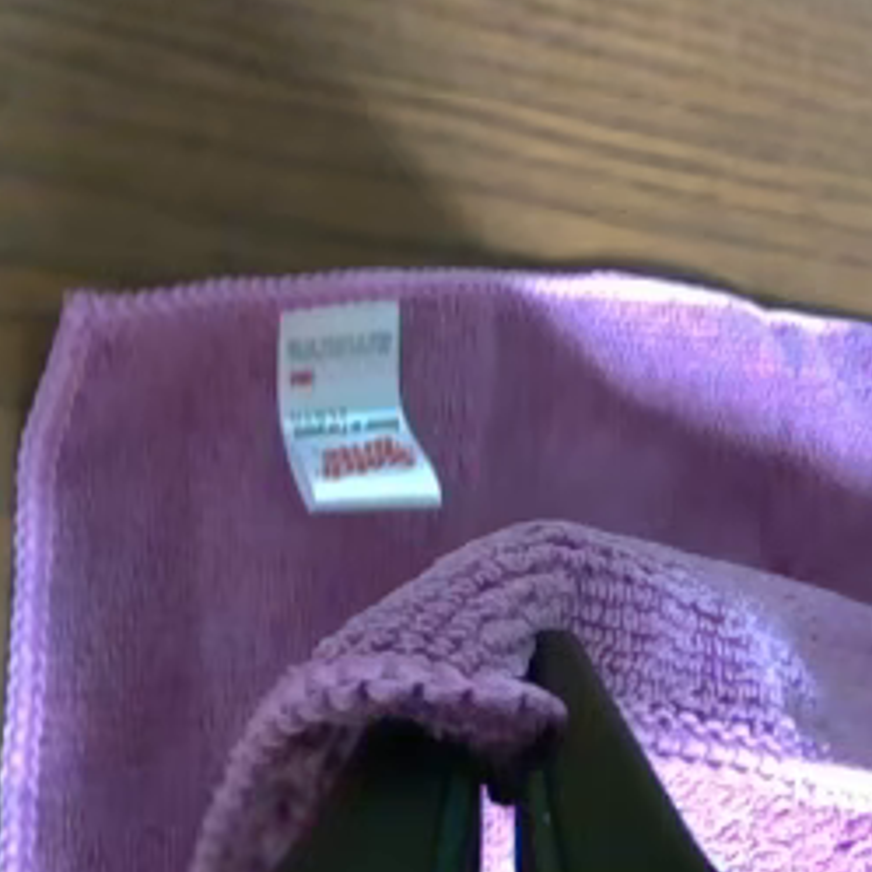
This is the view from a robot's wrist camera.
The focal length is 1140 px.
Suppose the lens faces south horizontally: is the lilac cloth @ (803, 443) more to the west or east of the image centre?
Answer: West
If one sentence says the lilac cloth @ (803, 443) is not left of centre and another says the lilac cloth @ (803, 443) is not right of centre, which sentence is wrong, the second or the first?
Answer: The second
